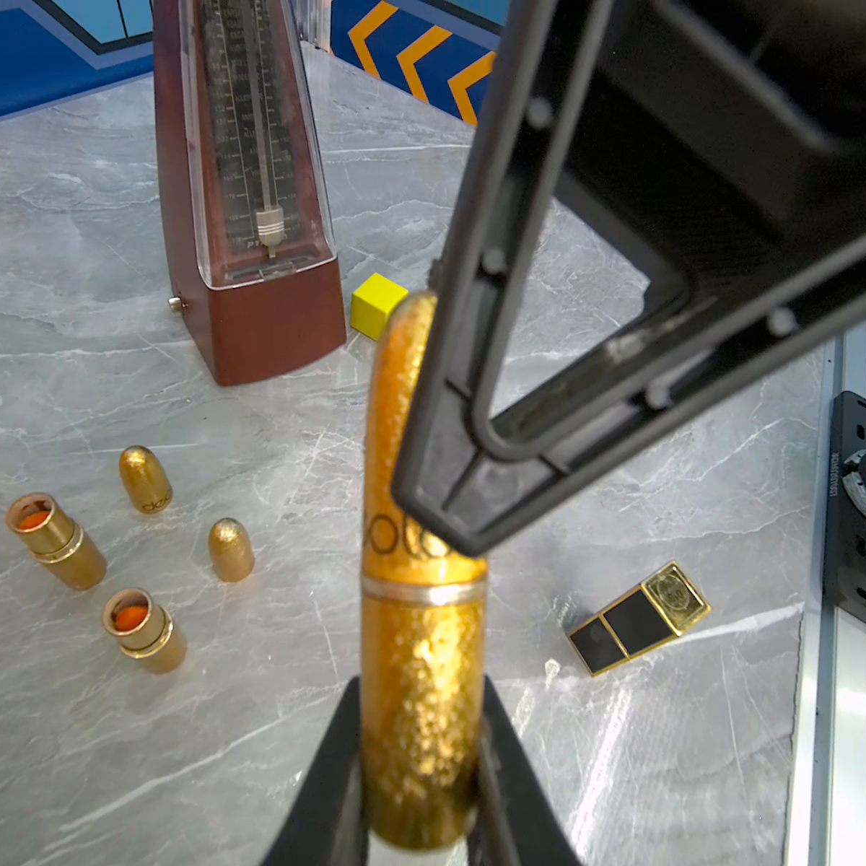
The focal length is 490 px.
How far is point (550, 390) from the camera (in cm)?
6.8
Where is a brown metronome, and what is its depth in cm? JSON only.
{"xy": [245, 208], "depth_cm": 25.1}
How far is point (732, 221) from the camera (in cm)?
6.6
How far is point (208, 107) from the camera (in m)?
0.219
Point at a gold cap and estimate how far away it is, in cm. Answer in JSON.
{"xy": [140, 467], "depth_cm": 23.2}
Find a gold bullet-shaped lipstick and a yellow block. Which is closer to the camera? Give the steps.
Gold bullet-shaped lipstick: at (423, 587), depth ≈ 6.8 cm
Yellow block: at (380, 293), depth ≈ 33.9 cm
Depths: 6.8 < 33.9
Answer: gold bullet-shaped lipstick
